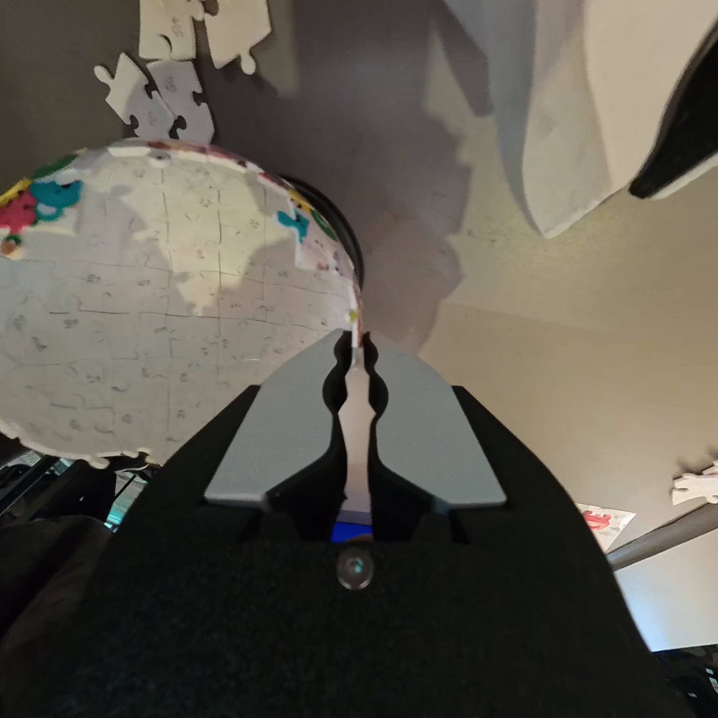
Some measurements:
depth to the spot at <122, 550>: 54 mm
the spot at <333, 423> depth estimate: 81 mm
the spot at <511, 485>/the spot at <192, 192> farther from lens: The spot at <192, 192>
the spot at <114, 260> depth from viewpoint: 136 mm
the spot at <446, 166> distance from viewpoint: 126 mm
